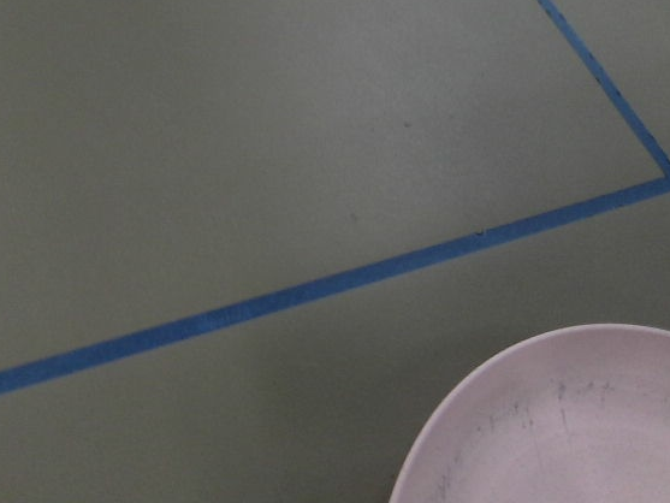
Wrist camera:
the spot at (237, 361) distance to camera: 25 cm.
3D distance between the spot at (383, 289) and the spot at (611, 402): 11 cm.
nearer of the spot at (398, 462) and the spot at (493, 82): The spot at (398, 462).
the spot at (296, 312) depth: 26 cm.
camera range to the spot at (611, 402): 25 cm.
